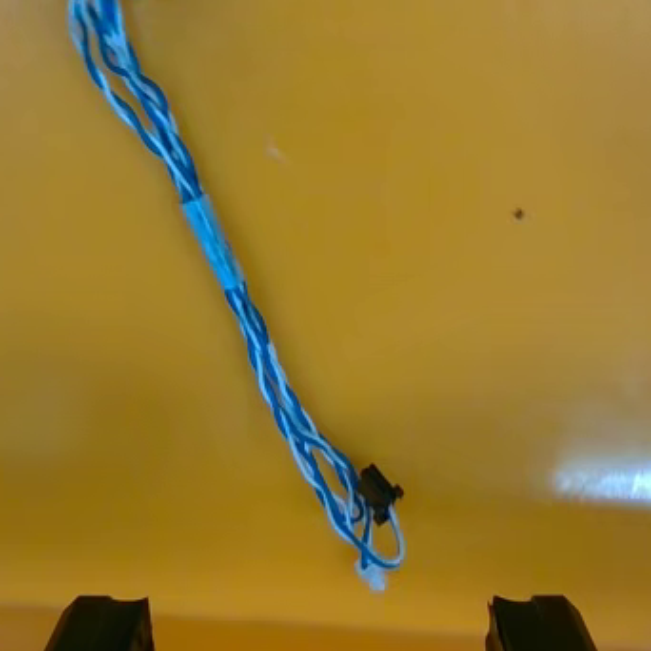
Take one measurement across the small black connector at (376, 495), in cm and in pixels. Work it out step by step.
Actual size ≈ 1.0 cm
Endpoints: (359, 480), (391, 507)
Size in the image = √((391 - 359)² + (507 - 480)²) = 42 px
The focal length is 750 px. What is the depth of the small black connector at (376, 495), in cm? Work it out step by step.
Distance = focal length · actual size / size in the image = 750 · 1.0 / 42 = 17.9 cm
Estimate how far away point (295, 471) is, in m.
0.176
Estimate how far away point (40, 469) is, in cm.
17.7
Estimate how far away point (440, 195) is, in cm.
15.1
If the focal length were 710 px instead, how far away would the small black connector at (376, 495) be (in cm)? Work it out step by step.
Distance = focal length · actual size / size in the image = 710 · 1.0 / 42 = 16.9 cm
